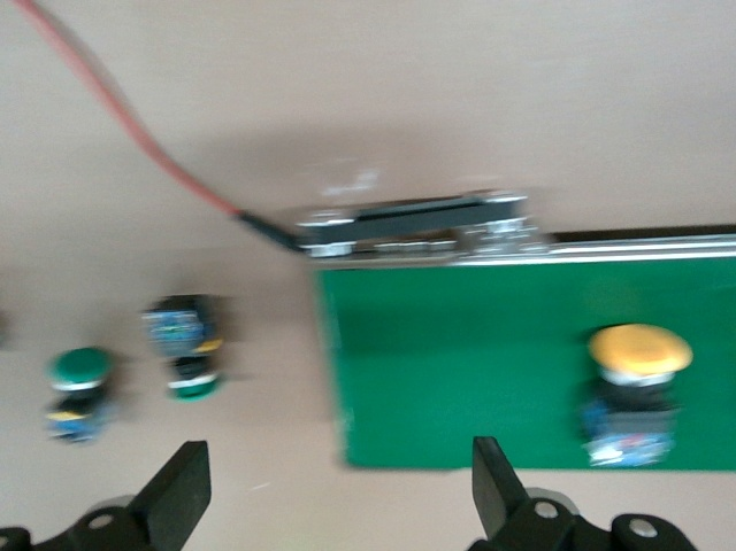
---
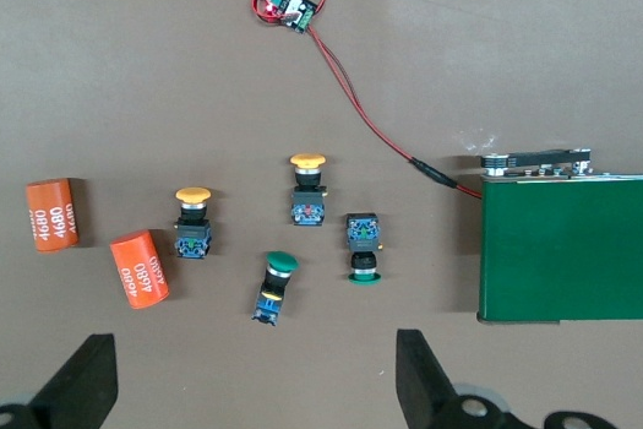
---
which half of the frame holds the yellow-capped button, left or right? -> left
